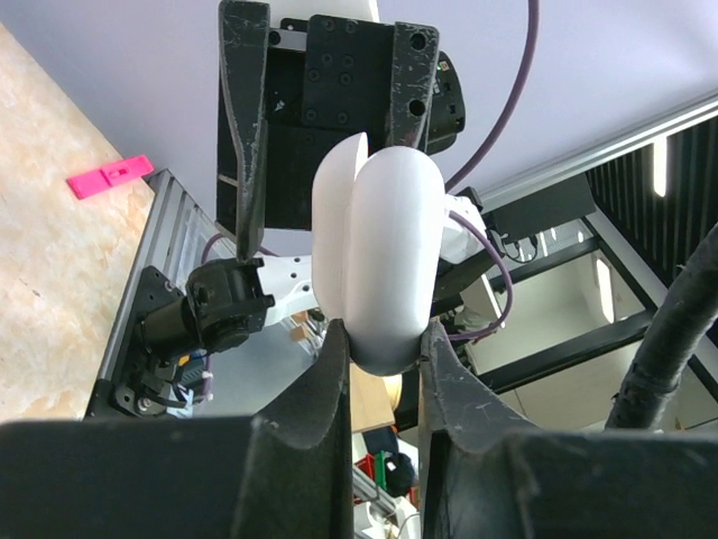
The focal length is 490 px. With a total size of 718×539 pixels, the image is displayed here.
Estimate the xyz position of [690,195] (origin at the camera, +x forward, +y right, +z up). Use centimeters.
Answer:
(316.4, 228.2, 50.6)

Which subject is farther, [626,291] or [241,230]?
[626,291]

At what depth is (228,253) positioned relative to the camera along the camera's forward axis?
0.857 meters

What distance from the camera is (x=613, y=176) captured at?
13.699 ft

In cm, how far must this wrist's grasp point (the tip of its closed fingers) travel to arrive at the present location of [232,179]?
12.2

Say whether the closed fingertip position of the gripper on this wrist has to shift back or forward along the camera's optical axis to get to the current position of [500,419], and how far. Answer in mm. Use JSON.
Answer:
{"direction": "back", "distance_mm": 72}

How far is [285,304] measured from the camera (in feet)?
1.734

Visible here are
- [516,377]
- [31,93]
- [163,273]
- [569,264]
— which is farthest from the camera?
[569,264]

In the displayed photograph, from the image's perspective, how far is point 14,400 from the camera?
0.392 meters

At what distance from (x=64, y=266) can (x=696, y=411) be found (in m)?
4.179

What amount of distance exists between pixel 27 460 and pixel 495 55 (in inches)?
30.62

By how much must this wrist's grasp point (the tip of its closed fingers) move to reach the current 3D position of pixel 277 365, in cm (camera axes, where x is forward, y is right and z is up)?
(71.0, -15.1, -14.8)

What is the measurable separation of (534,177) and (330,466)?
0.856 meters

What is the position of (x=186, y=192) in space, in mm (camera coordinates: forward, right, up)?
(804, -277, 124)

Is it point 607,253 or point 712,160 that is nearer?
point 712,160

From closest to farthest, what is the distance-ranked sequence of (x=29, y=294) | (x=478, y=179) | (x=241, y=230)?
(x=241, y=230), (x=29, y=294), (x=478, y=179)

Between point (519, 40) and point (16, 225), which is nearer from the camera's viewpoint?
point (16, 225)

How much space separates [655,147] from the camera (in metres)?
3.351

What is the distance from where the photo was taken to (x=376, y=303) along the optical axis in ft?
0.409

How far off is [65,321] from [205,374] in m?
0.200

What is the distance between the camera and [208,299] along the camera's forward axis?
0.507 meters

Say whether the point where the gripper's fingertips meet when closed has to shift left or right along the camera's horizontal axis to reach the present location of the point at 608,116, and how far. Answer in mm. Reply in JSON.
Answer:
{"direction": "right", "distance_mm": 416}

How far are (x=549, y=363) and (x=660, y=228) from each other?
1.415 m

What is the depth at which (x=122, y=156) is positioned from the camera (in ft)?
2.427

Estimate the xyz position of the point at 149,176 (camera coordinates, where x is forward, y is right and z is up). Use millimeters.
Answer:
(762, -319, 142)

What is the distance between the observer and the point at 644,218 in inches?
154.35

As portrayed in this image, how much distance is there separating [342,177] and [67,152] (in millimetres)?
559
